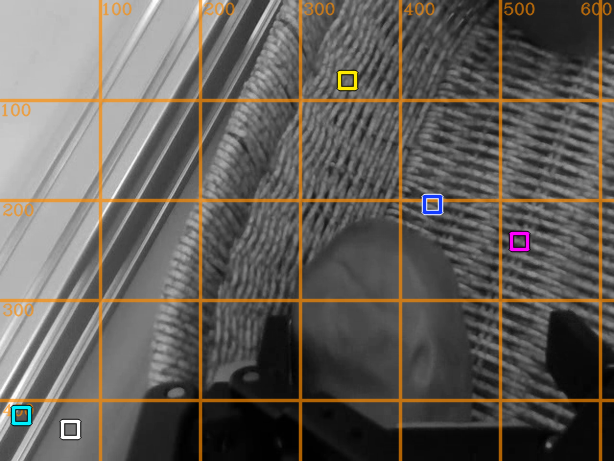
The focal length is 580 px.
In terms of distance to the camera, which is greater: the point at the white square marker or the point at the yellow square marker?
the point at the white square marker
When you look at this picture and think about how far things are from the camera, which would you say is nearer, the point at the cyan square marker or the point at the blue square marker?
the point at the blue square marker
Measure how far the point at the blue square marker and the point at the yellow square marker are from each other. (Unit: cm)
~6.0 cm
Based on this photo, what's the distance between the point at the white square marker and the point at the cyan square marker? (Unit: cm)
~2.8 cm
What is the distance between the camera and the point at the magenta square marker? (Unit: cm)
~22.2 cm
